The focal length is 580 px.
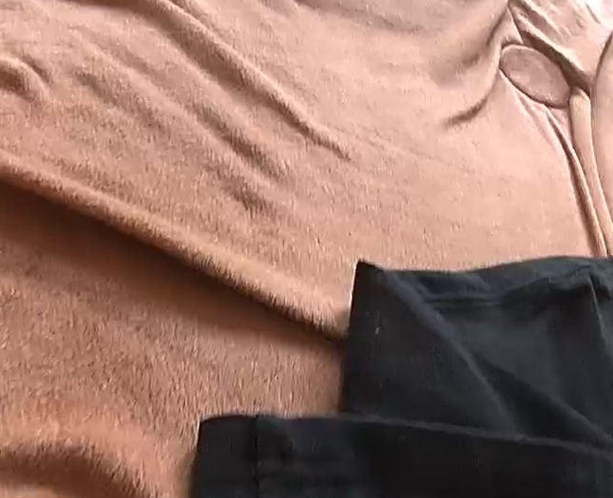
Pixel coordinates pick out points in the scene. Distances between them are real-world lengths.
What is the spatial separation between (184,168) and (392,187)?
0.08 metres

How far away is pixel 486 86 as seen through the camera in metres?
0.32

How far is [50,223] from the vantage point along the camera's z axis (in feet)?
0.58

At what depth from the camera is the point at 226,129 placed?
23.0 centimetres

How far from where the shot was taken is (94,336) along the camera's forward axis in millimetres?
155

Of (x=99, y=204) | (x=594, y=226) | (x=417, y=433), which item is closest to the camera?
(x=417, y=433)

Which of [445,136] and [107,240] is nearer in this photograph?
[107,240]

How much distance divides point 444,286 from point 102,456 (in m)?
0.12

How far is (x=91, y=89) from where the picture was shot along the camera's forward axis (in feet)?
0.75

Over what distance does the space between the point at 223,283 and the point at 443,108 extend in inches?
6.67

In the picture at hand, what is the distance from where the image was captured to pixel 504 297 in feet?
0.67

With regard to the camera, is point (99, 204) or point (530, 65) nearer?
point (99, 204)

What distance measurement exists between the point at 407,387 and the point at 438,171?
0.12 m

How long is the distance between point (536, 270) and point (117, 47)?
0.672 ft

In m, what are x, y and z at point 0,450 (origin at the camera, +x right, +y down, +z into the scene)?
(-0.076, 0.049, 0.125)

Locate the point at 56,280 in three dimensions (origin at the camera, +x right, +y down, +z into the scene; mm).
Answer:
(-74, 8, 164)

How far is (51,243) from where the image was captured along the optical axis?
0.562 feet

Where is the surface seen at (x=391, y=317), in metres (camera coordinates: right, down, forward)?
(0.026, 0.020, 0.176)

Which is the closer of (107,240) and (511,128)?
(107,240)

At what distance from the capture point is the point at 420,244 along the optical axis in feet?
0.72

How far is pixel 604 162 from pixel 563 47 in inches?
4.28

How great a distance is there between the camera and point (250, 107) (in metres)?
0.24

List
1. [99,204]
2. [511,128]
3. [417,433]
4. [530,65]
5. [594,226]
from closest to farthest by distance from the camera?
[417,433] < [99,204] < [594,226] < [511,128] < [530,65]
